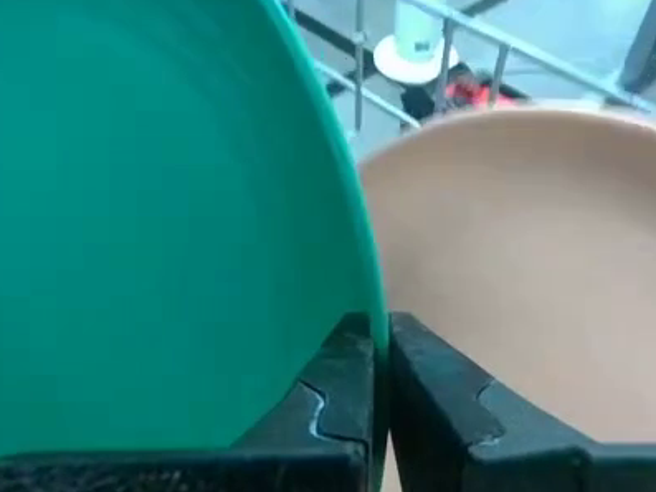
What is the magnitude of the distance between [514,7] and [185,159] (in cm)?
228.6

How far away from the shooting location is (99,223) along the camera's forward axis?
13.9cm

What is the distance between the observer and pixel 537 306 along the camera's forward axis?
15.1 cm

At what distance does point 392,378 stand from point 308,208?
41 millimetres

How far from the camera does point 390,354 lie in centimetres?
9.1

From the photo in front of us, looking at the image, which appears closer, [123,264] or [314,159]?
[314,159]

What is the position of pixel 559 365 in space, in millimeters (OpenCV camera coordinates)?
(66, 34, 151)

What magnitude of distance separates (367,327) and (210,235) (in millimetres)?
53

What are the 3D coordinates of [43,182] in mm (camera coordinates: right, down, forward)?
(-73, -16, 139)

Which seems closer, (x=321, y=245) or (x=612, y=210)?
(x=321, y=245)

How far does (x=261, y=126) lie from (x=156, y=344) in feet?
0.223

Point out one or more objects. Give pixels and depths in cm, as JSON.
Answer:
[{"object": "pink plate", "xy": [610, 266], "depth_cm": 13.9}]

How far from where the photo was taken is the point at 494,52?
1.888m

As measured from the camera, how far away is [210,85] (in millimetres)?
118

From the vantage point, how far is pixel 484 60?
1.866 meters

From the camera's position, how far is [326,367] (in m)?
0.079

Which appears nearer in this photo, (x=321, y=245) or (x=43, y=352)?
(x=321, y=245)

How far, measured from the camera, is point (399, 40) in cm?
178.5
